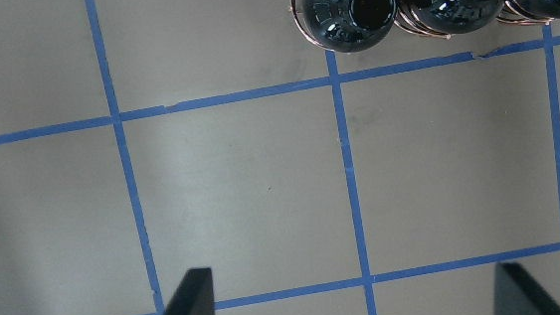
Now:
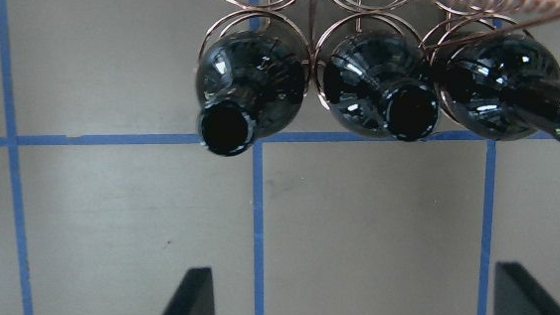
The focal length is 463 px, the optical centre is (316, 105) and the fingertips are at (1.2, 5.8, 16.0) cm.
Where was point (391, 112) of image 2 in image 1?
out of view
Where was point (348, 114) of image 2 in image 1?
[439, 13]
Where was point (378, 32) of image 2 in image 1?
out of view
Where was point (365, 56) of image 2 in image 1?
out of view
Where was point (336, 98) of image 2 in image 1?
[428, 2]
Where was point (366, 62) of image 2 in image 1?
out of view
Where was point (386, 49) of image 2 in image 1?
out of view
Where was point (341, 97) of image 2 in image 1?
[432, 0]
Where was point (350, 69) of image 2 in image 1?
out of view
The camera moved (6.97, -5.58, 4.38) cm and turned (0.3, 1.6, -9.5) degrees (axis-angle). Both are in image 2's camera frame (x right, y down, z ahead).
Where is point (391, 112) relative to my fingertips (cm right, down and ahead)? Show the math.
In image 1: out of view, so can't triangulate
Depth by eye ≈ 21.4 cm
Right of the camera = (x - centre x) · depth / focal length = (391 - 316) · 21.4 / 463 = 3.5 cm
Down from the camera = (y - centre y) · depth / focal length = (112 - 105) · 21.4 / 463 = 0.3 cm
From the fingertips = (right, down, depth) - fingertips = (3.5, 0.3, 21.4) - (1.2, 5.8, 16.0) = (2.3, -5.5, 5.4) cm
Between the fingers? no
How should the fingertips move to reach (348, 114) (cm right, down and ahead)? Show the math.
In image 1: (439, 13)
Lens distortion: small
With the camera's turn undone = (439, 13) rotated by (-0.3, -1.6, 9.5) degrees = (438, 36)
Disparity in x = 438 - 348 = 90 px
Pixels from centre = 438 - 316 = 122 px
Depth = (focal length · move right - pixels from centre · move ahead) / disparity = (463 · 6.97 - 122 · 4.38) / 90 = (3227.11 - 534.36) / 90 = 2692.75 / 90 = 29.9 cm
Right of the camera = (x - centre x) · depth / focal length = (348 - 316) · 29.9 / 463 = 2.1 cm
Down from the camera = (y - centre y) · depth / focal length = (114 - 105) · 29.9 / 463 = 0.6 cm
From the fingertips = (right, down, depth) - fingertips = (2.1, 0.6, 29.9) - (1.2, 5.8, 16.0) = (0.9, -5.2, 13.9) cm
Between the fingers? no
